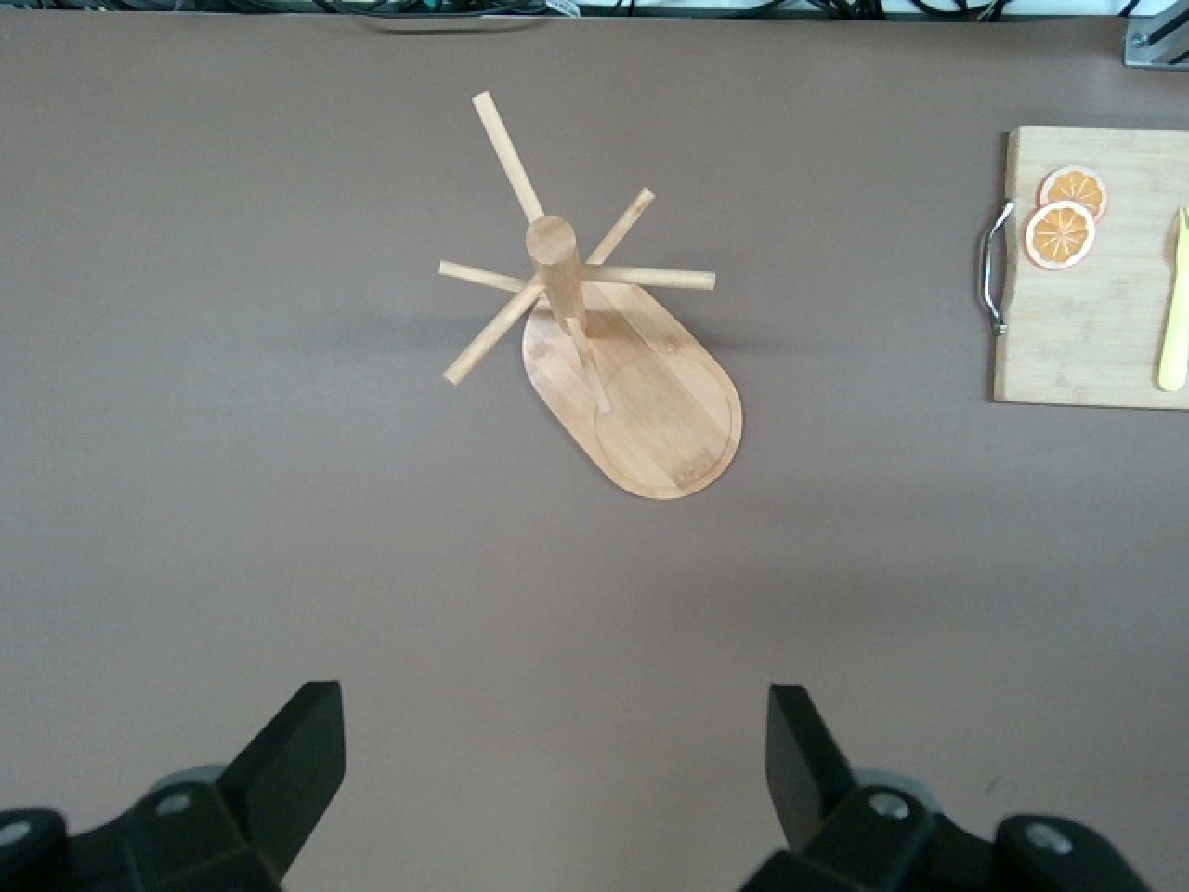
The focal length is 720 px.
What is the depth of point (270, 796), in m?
0.12
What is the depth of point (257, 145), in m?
0.63
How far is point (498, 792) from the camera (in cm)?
65.4
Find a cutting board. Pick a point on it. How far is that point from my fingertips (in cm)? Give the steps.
Where the fingertips would meet: at (555, 726), depth: about 16.4 cm
Cutting board: at (1080, 344), depth: about 62.5 cm
Ahead = object depth - fingertip depth = 62.5 - 16.4 = 46.1 cm
Right of the fingertips: about 43.0 cm
Down from the fingertips: about -15.8 cm
Total distance = sqrt(ahead^2 + right^2 + down^2) = sqrt(46.1^2 + 43.0^2 + (-15.8)^2) = 65.0 cm
